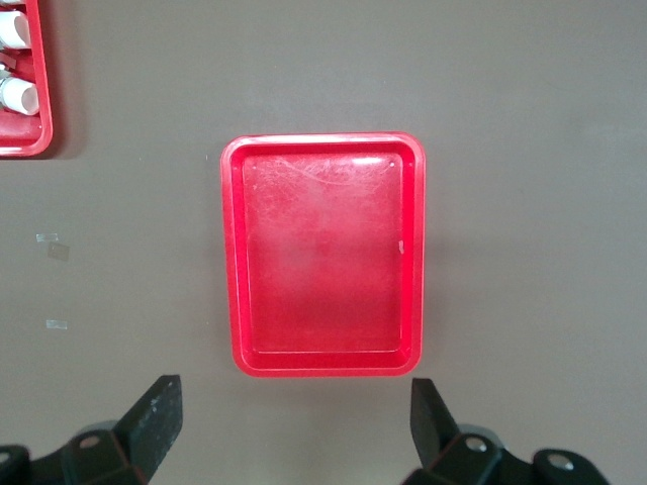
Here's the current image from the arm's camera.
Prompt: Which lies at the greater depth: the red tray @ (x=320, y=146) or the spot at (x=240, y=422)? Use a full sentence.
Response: Comparing how far the red tray @ (x=320, y=146) and the spot at (x=240, y=422) are from the camera, the farther is the spot at (x=240, y=422).

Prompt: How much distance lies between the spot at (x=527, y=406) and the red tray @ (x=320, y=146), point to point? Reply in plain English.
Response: Straight-line distance, the spot at (x=527, y=406) to the red tray @ (x=320, y=146): 49.0 cm.

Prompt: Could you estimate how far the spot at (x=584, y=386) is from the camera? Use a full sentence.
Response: The distance from the camera to the spot at (x=584, y=386) is 57.5 cm.

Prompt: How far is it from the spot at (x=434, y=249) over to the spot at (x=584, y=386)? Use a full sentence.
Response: The spot at (x=584, y=386) lies at a distance from the spot at (x=434, y=249) of about 31.1 cm.

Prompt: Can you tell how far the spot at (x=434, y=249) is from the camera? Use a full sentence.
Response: The spot at (x=434, y=249) is at a depth of 54.8 cm.

